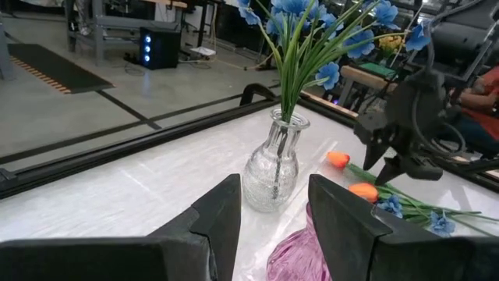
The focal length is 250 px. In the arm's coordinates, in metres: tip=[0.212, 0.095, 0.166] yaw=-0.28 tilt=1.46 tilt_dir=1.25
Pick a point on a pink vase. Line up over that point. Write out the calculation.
Pink vase: pixel (297, 262)
Spot straight below the gripper: below the picture
Error right in the picture ~ 0.062 m
Error up in the picture ~ 0.059 m
Picture right, in the arm's axes = (cos(yaw), sin(yaw)) = (cos(-0.28), sin(-0.28)) = (0.961, -0.276)
Picture up, in the arm's axes = (-sin(yaw), cos(yaw)) = (0.276, 0.961)
Move = error right * picture right + error up * picture up = 0.062 * (0.961, -0.276) + 0.059 * (0.276, 0.961) = (0.076, 0.040) m
New position = tip + move = (0.212, 0.095) + (0.076, 0.040) = (0.288, 0.135) m
Length of the move = sqrt(0.076**2 + 0.040**2) = 0.086 m
Lined up before the move (within 0.02 m)? 0.086 >= 0.02, so no
